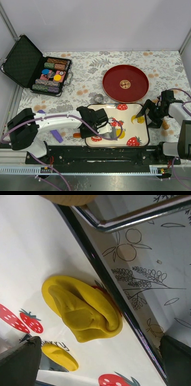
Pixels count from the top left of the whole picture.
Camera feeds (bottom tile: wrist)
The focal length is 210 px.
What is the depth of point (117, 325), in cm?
13.6
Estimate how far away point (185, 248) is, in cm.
9.4
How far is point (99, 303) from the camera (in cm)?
12.9
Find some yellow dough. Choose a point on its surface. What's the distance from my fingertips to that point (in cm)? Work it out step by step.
Where the fingertips would meet: pixel (100, 339), depth ≈ 14.9 cm
Yellow dough: pixel (83, 308), depth ≈ 13.4 cm
Forward = object depth - fingertip depth = 13.4 - 14.9 = -1.5 cm
Right of the fingertips ≈ -1.1 cm
Down from the fingertips ≈ -2.2 cm
Straight-line distance = √(forward² + right² + down²) = √((-1.5)² + (-1.1)² + (-2.2)²) = 2.9 cm
